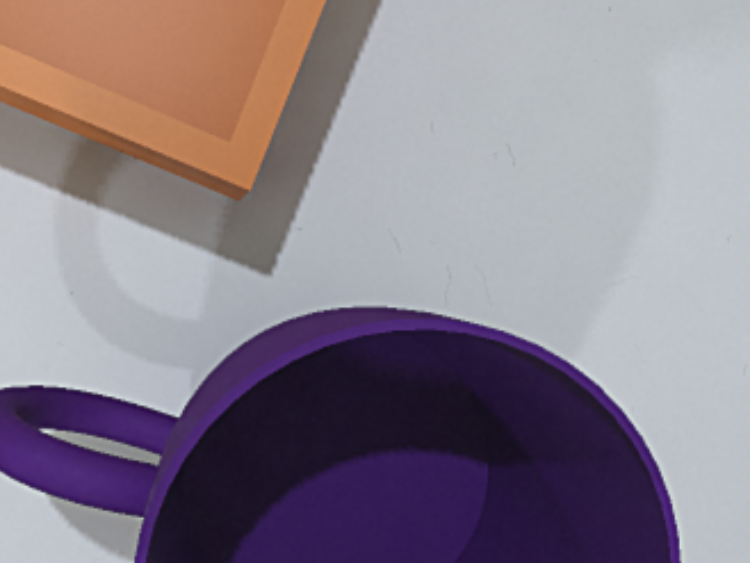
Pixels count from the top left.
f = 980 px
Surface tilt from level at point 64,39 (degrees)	0
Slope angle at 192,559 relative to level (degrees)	82
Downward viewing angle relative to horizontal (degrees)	79
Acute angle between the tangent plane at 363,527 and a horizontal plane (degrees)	0
